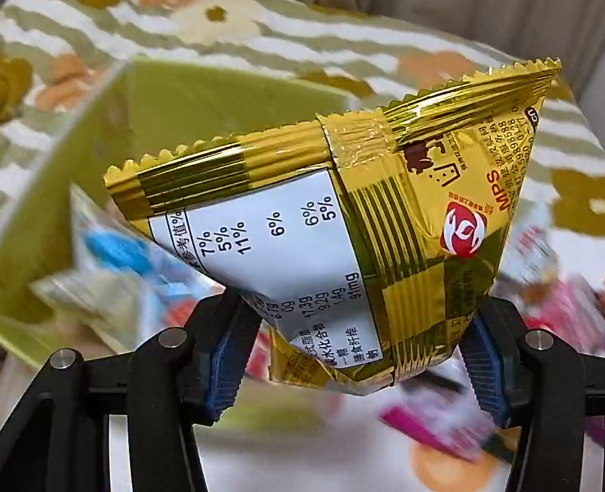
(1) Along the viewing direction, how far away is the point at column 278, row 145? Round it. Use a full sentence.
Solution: The range from the camera to the point at column 278, row 145 is 7 centimeters.
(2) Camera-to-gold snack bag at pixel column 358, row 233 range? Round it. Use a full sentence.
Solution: Seen from the camera, the gold snack bag at pixel column 358, row 233 lies at a depth of 7 centimeters.
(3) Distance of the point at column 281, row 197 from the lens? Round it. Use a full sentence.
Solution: The estimated depth of the point at column 281, row 197 from the camera is 7 centimeters.
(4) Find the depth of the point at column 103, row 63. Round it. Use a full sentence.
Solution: The point at column 103, row 63 lies at roughly 80 centimeters from the camera.
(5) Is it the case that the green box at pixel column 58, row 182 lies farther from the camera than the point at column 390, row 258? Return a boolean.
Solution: true
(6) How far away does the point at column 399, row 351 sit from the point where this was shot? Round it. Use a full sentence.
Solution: The distance from the camera to the point at column 399, row 351 is 9 centimeters.
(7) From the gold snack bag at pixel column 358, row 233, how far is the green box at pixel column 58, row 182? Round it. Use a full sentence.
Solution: In the real scene, the gold snack bag at pixel column 358, row 233 and the green box at pixel column 58, row 182 are separated by 31 centimeters, point to point.
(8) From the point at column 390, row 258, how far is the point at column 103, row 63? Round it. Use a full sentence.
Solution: A straight line from the point at column 390, row 258 to the point at column 103, row 63 would be 98 centimeters long.
